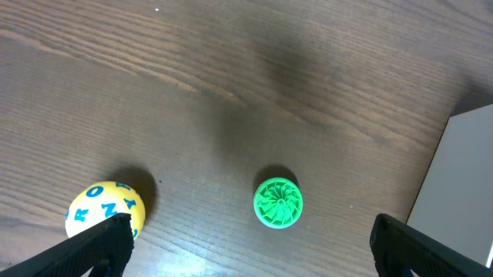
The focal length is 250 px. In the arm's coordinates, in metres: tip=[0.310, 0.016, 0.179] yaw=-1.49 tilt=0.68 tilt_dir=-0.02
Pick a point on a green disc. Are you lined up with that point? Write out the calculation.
Green disc: pixel (278, 199)
Going straight down, the gripper lands at: (233, 205)
Offset right in the picture ≈ 0.046 m
Offset up in the picture ≈ 0.006 m
Picture right, in the arm's axes = (cos(yaw), sin(yaw)) = (cos(-1.49), sin(-1.49)) = (0.081, -0.997)
Picture up, in the arm's axes = (-sin(yaw), cos(yaw)) = (0.997, 0.081)
Move = offset right × picture right + offset up × picture up = 0.046 × (0.081, -0.997) + 0.006 × (0.997, 0.081) = (0.010, -0.045) m
Target = tip + move = (0.310, 0.016) + (0.010, -0.045) = (0.320, -0.029) m
Length of the move = √(0.010² + (-0.045)²) = 0.046 m
Lined up (within 0.02 m)? 0.046 ≥ 0.02, so no
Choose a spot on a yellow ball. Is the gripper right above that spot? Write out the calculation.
Yellow ball: pixel (108, 198)
Going straight down, the gripper lands at: (233, 205)
Offset right in the picture ≈ -0.112 m
Offset up in the picture ≈ 0.006 m
Picture right, in the arm's axes = (cos(yaw), sin(yaw)) = (cos(-1.49), sin(-1.49)) = (0.081, -0.997)
Picture up, in the arm's axes = (-sin(yaw), cos(yaw)) = (0.997, 0.081)
Move = offset right × picture right + offset up × picture up = -0.112 × (0.081, -0.997) + 0.006 × (0.997, 0.081) = (-0.003, 0.112) m
Target = tip + move = (0.310, 0.016) + (-0.003, 0.112) = (0.307, 0.128) m
Length of the move = √((-0.003)² + 0.112²) = 0.112 m
Lined up (within 0.02 m)? 0.112 ≥ 0.02, so no
